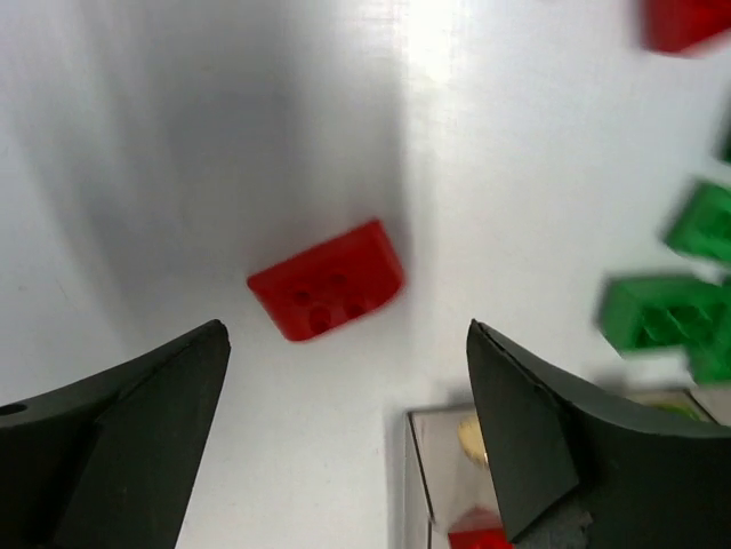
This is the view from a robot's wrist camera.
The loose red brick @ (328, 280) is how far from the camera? 18.0 centimetres
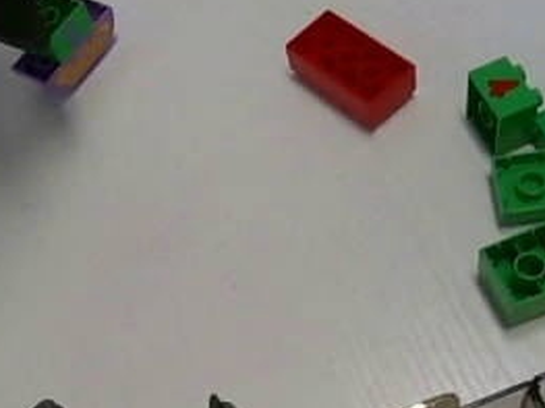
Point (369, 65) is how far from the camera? 43.7 centimetres
